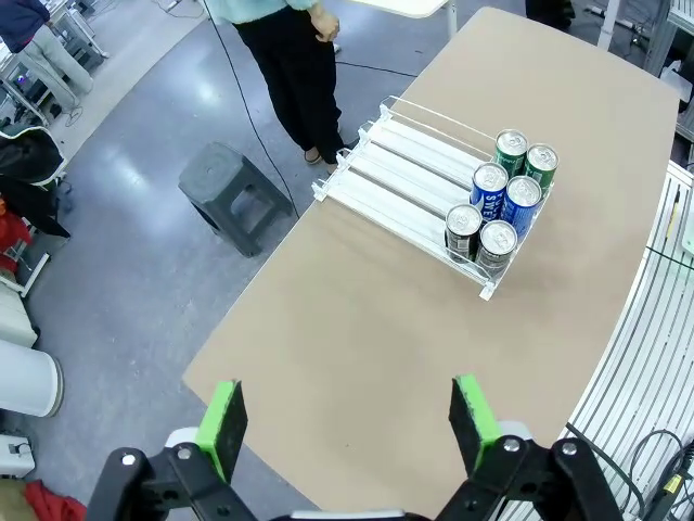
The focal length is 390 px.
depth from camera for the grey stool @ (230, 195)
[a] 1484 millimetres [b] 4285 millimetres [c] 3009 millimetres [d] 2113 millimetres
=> a
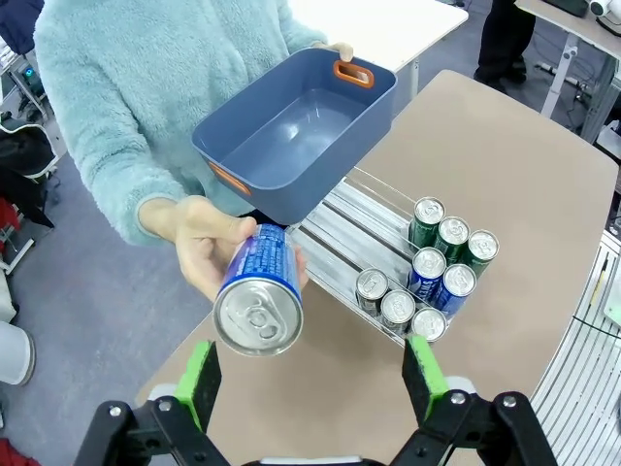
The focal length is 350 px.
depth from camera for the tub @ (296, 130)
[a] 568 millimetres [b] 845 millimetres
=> a
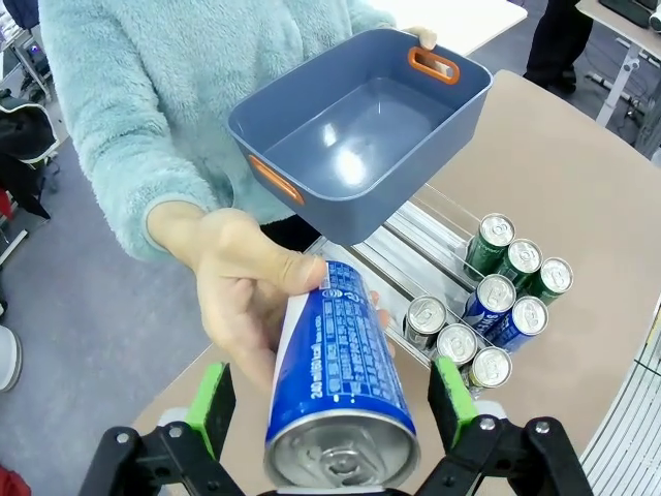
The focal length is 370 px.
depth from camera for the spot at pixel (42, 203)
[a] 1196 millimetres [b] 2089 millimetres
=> b
